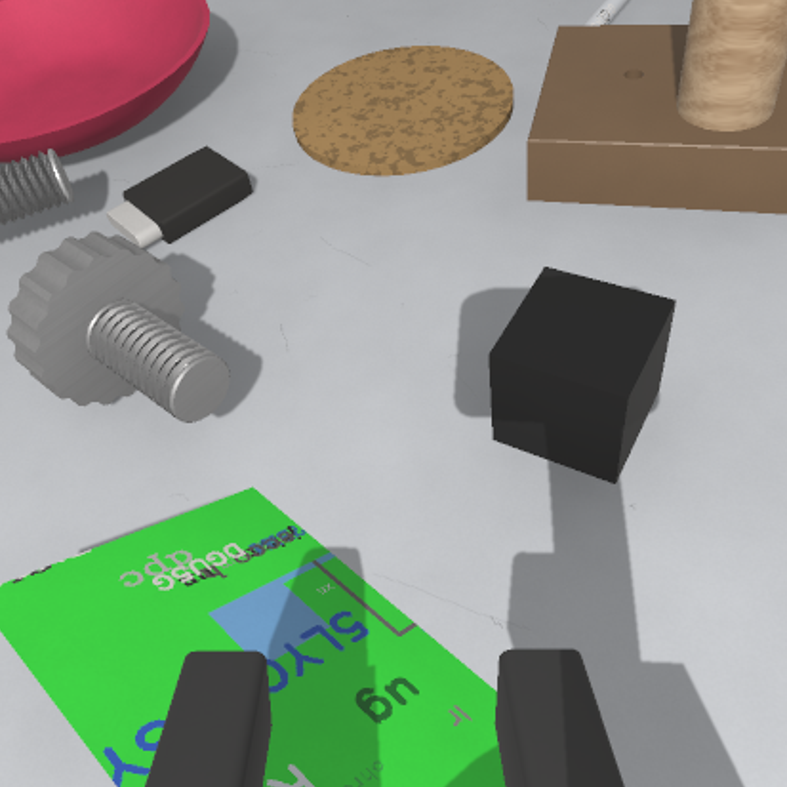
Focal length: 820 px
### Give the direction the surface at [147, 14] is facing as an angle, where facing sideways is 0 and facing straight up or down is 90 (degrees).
46 degrees

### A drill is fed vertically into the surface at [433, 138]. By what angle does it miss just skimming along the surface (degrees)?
90 degrees

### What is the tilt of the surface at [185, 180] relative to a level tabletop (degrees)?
0 degrees

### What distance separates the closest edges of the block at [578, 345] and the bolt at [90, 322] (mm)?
68 mm

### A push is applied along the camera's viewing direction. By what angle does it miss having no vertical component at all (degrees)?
49 degrees

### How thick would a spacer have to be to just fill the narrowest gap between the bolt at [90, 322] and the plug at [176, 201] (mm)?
40 mm

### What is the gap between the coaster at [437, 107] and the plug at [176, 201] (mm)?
29 mm

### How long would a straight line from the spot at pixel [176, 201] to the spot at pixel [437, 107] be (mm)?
109 mm

